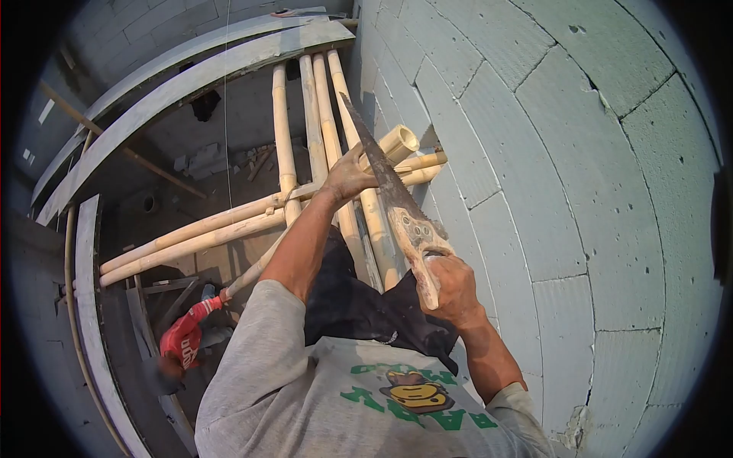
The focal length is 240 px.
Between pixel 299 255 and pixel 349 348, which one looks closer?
pixel 299 255

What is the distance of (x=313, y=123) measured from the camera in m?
0.86

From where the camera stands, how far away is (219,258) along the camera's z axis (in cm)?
218.3

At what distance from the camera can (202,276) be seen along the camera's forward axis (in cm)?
200.3

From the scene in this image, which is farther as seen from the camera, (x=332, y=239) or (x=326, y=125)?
(x=326, y=125)

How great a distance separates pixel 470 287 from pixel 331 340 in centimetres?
28.0

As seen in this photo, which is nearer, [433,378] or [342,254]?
[433,378]

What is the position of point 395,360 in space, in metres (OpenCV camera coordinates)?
(0.050, 0.257, 0.405)

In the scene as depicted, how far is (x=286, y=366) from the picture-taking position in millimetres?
207

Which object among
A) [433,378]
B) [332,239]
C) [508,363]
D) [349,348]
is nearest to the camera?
[508,363]

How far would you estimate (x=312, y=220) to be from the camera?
375 millimetres

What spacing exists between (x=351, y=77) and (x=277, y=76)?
87.0 centimetres

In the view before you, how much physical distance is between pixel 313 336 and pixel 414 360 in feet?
0.68

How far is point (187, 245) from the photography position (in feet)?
2.35

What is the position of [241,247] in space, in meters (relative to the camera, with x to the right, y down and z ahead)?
(-1.447, 0.220, 2.374)

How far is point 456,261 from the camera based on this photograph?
342 mm

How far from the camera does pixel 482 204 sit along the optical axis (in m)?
0.68

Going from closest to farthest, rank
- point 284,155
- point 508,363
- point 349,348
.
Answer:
1. point 508,363
2. point 349,348
3. point 284,155

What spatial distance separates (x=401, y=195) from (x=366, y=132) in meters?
0.13

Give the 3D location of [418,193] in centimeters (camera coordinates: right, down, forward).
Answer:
(23.0, -16.1, 108.4)

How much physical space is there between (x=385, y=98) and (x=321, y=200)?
1004 millimetres

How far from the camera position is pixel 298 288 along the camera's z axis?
0.32m

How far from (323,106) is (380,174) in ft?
2.34
